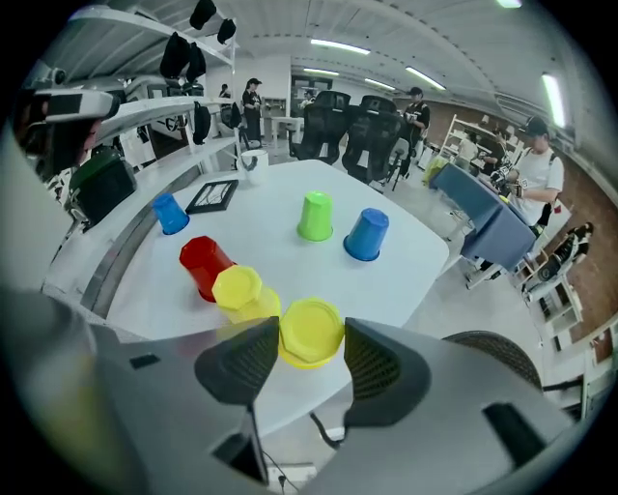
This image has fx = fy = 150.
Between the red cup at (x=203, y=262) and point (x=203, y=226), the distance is 0.19 m.
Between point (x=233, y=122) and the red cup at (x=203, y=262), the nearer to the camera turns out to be the red cup at (x=203, y=262).
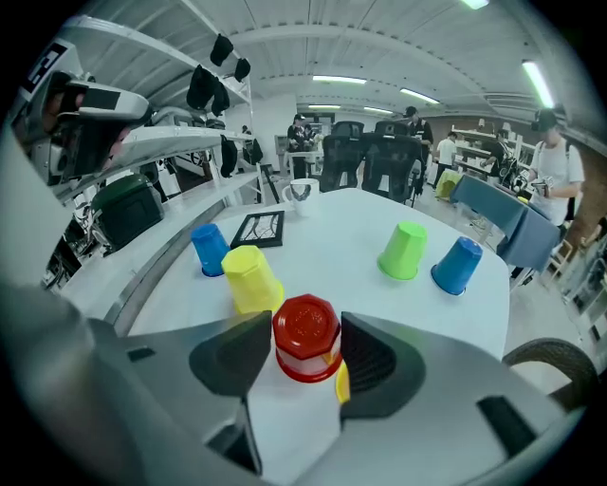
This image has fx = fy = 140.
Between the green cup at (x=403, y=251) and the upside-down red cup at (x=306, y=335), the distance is 0.18 m.
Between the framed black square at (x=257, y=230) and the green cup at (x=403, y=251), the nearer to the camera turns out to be the green cup.
